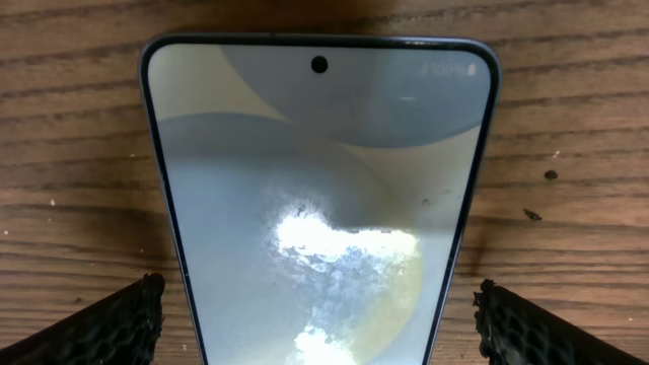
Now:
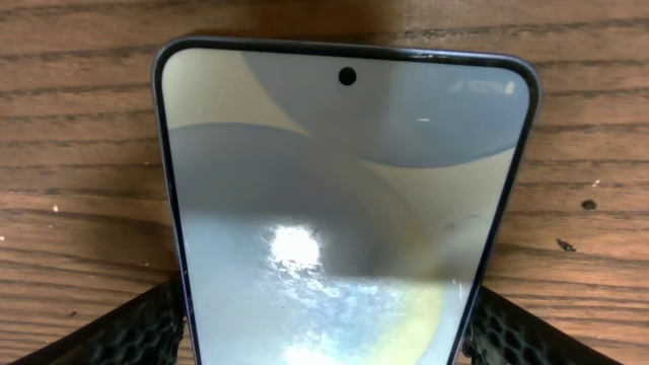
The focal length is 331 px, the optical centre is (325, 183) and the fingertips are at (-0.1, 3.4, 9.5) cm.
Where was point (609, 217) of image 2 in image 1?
[572, 186]
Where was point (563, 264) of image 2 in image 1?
[531, 232]
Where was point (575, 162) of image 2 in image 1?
[534, 135]
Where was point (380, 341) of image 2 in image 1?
[367, 311]
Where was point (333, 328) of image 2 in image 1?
[322, 301]
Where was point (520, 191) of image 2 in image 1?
[485, 165]
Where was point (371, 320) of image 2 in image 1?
[357, 293]
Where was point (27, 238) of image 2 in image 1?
[29, 232]
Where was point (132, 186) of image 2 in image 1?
[120, 178]
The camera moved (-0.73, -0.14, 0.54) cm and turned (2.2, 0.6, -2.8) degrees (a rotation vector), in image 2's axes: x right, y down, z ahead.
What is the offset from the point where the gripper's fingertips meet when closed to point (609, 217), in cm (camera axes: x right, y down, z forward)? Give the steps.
In image 1: (572, 186)
Lens distortion: small
With the camera's turn undone = (572, 186) rotated by (-2.2, -0.6, 2.8) degrees = (566, 211)
Shift in x = 566 - 609 = -43 px
Pixels from centre = 566 - 325 = 241 px
Depth = (focal length * move right - pixels from centre * move ahead) / shift = (331 * (-0.73) - 241 * 0.54) / (-43) = (-241.63 - 130.14) / (-43) = -371.77 / (-43) = 8.6 cm
Right of the camera = (x - centre x) * depth / focal length = (609 - 325) * 8.6 / 331 = 7.4 cm
Down from the camera = (y - centre y) * depth / focal length = (217 - 183) * 8.6 / 331 = 0.9 cm
From the fingertips = (right, down, depth) - fingertips = (7.4, 0.9, 8.6) - (-0.1, 3.4, 9.5) = (7.5, -2.5, -0.9) cm
Between the fingers? no
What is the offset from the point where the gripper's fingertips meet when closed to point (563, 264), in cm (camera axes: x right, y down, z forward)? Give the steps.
In image 1: (531, 232)
Lens distortion: small
With the camera's turn undone = (531, 232) rotated by (-2.2, -0.6, 2.8) degrees = (525, 255)
Shift in x = 525 - 563 = -38 px
Pixels from centre = 525 - 325 = 200 px
Depth = (focal length * move right - pixels from centre * move ahead) / shift = (331 * (-0.73) - 200 * 0.54) / (-38) = (-241.63 - 108) / (-38) = -349.63 / (-38) = 9.2 cm
Right of the camera = (x - centre x) * depth / focal length = (563 - 325) * 9.2 / 331 = 6.6 cm
Down from the camera = (y - centre y) * depth / focal length = (264 - 183) * 9.2 / 331 = 2.3 cm
From the fingertips = (right, down, depth) - fingertips = (6.6, 2.3, 9.2) - (-0.1, 3.4, 9.5) = (6.7, -1.1, -0.3) cm
Between the fingers? no
